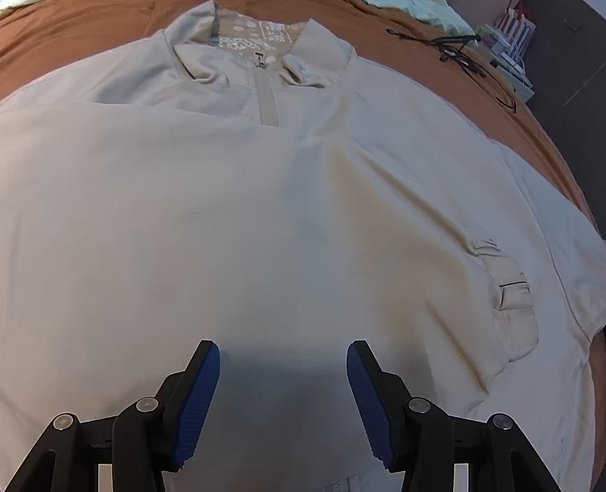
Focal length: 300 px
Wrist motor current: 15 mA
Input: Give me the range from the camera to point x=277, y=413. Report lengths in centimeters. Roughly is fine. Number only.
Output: 12
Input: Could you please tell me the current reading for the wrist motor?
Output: The wrist motor current is 15 mA.
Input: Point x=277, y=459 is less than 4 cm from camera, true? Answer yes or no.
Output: no
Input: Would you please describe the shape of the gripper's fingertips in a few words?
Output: Tapered, with narrow rounded tips
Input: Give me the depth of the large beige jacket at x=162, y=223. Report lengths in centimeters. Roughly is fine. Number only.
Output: 14
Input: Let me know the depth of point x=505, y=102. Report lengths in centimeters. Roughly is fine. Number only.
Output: 47
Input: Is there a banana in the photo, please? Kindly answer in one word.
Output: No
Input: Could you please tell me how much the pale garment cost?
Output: I'm sorry, but the photo doesn't show what the garment cost.
